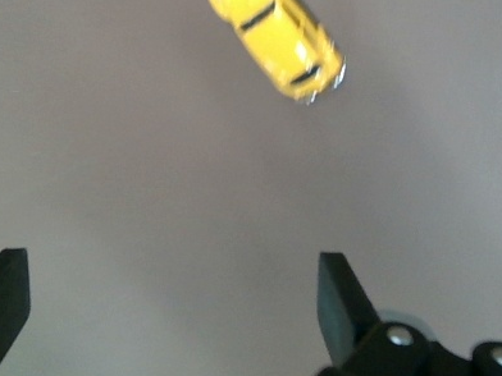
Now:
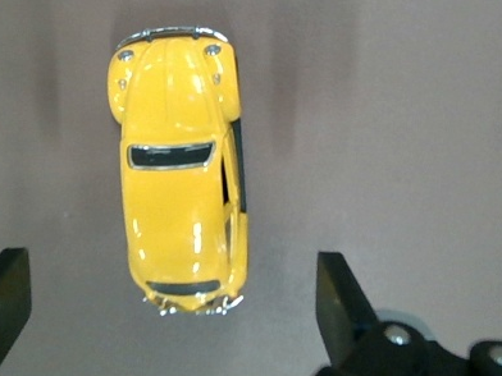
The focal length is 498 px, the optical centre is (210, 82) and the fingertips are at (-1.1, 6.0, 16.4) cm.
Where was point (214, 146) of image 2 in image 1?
[276, 0]
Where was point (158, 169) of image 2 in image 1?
[257, 26]
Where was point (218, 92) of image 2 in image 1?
out of view
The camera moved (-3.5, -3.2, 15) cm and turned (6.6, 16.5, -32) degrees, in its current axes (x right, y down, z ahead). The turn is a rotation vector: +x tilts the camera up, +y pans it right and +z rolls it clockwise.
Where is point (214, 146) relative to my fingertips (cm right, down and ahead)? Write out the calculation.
Same point in image 1: (276, 0)
Lens distortion: small
With the camera's turn undone = (276, 0) rotated by (-6.6, -16.5, 32) degrees = (156, 63)
Shift in y = 63 − 146 = -83 px
Pixels from centre = 63 − 82 = -19 px
Depth = (focal length × move down − pixels from centre × move ahead) ÷ shift = (498 × (-3.2) − (-19) × 15) ÷ (-83) = (-1593.6 − (-285)) ÷ (-83) = -1308.6 ÷ (-83) = 15.8 cm
Right of the camera = (x − centre x) × depth ÷ focal length = (214 − 210) × 15.8 ÷ 498 = 0.1 cm
Down from the camera = (y − centre y) × depth ÷ focal length = (146 − 82) × 15.8 ÷ 498 = 2.0 cm
From the fingertips = (right, down, depth) − fingertips = (0.1, 2.0, 15.8) − (-1.1, 6.0, 16.4) = (1.2, -4.0, -0.6) cm
Between the fingers? no
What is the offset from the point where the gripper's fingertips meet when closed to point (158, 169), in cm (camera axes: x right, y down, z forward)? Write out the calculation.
Same point in image 1: (257, 26)
Lens distortion: small
With the camera's turn undone = (257, 26) rotated by (-6.6, -16.5, 32) degrees = (127, 75)
Shift in y = 75 − 169 = -94 px
Pixels from centre = 75 − 82 = -7 px
Depth = (focal length × move down − pixels from centre × move ahead) ÷ shift = (498 × (-3.2) − (-7) × 15) ÷ (-94) = (-1593.6 − (-105)) ÷ (-94) = -1488.6 ÷ (-94) = 15.8 cm
Right of the camera = (x − centre x) × depth ÷ focal length = (158 − 210) × 15.8 ÷ 498 = -1.6 cm
Down from the camera = (y − centre y) × depth ÷ focal length = (169 − 82) × 15.8 ÷ 498 = 2.8 cm
From the fingertips = (right, down, depth) − fingertips = (-1.6, 2.8, 15.8) − (-1.1, 6.0, 16.4) = (-0.5, -3.2, -0.6) cm
Between the fingers? no
